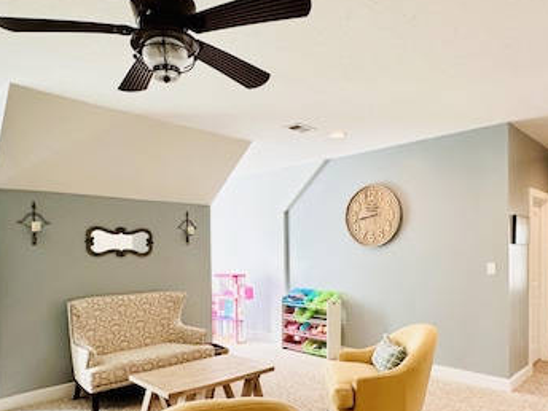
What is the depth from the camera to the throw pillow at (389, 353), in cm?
315.5
